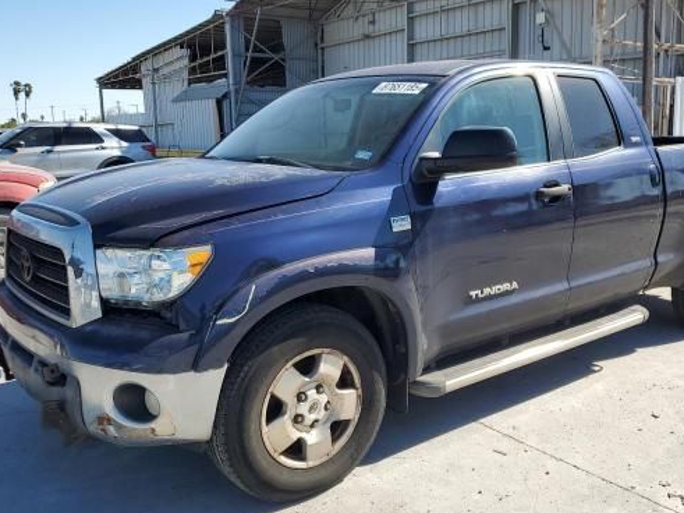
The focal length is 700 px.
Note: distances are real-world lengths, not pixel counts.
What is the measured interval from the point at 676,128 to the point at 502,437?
12.5m

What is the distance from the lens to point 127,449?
11.9 feet

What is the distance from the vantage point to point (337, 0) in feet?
78.7

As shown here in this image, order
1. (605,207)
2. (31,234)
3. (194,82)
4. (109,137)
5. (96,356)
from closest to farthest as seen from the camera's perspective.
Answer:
(96,356)
(31,234)
(605,207)
(109,137)
(194,82)

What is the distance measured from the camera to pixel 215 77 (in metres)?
30.3

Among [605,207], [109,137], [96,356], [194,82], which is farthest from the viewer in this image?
[194,82]

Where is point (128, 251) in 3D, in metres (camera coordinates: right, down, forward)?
(-0.82, -0.02, 2.71)

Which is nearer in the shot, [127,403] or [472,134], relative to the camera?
[127,403]

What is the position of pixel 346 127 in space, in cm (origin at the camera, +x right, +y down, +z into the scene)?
(2, -67, 363)

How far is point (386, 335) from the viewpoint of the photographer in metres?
3.29

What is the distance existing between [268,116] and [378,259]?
1.65 m

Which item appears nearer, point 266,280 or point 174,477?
point 266,280

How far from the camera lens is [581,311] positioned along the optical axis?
4.23 m

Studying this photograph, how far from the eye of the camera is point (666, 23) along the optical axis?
14472 millimetres

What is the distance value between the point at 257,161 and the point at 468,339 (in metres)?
1.44

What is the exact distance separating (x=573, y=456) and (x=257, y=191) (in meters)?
2.03

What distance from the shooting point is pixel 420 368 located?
3332 millimetres

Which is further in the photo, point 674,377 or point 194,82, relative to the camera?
point 194,82

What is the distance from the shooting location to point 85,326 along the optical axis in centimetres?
278

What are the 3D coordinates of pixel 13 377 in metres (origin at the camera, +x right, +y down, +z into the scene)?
(-1.54, 0.56, 3.34)

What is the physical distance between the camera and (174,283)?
2659mm

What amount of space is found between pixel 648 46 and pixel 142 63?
93.3 feet

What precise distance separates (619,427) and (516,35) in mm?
15487
